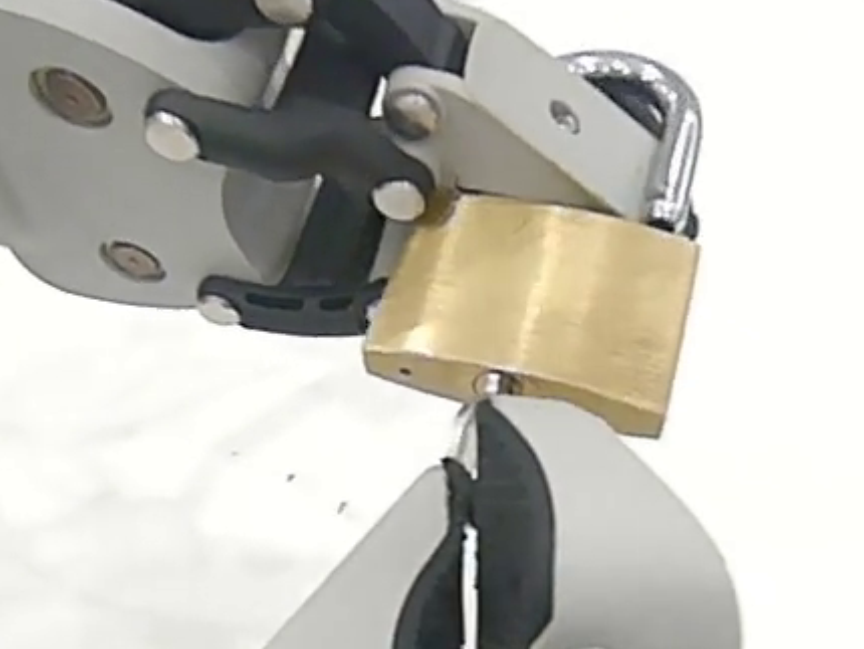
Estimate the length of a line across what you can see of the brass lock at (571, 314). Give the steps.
Physical size ≈ 4.6 cm
Edges: (391, 278), (685, 338)
Size in the image = √((685 − 391)² + (338 − 278)²) = 300 px
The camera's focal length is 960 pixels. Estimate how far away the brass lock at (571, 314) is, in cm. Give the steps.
Depth = focal length × physical size ÷ size in the image = 960 × 4.6 ÷ 300 = 14.7 cm
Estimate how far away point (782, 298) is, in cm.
34.8
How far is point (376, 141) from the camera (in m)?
0.139
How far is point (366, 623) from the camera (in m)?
0.093
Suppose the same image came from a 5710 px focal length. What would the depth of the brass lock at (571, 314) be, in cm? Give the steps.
Depth = focal length × physical size ÷ size in the image = 5710 × 4.6 ÷ 300 = 87.6 cm
